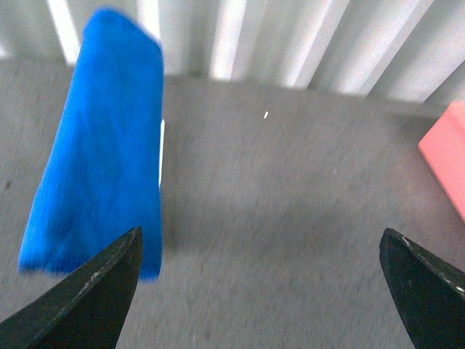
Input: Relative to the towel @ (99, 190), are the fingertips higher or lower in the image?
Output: lower
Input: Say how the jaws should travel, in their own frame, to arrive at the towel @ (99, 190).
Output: left: 12.6 centimeters, down: 6.7 centimeters, forward: 13.7 centimeters
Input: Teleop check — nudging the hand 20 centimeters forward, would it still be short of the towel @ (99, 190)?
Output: no
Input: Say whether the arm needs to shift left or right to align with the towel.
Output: left
